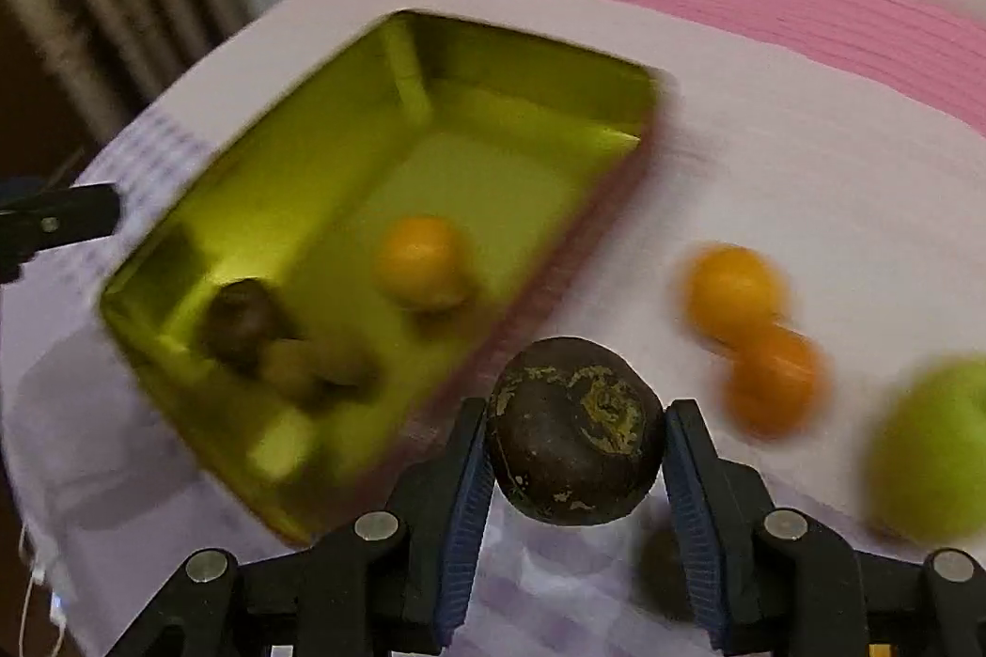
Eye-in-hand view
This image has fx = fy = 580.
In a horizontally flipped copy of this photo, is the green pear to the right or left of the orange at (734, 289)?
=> Left.
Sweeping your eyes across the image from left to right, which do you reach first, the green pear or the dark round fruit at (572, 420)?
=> The dark round fruit.
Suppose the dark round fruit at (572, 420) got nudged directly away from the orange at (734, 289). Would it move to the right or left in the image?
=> Left.
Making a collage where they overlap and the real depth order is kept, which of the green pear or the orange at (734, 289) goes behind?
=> The orange.
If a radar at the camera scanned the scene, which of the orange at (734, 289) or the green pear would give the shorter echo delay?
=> The green pear.
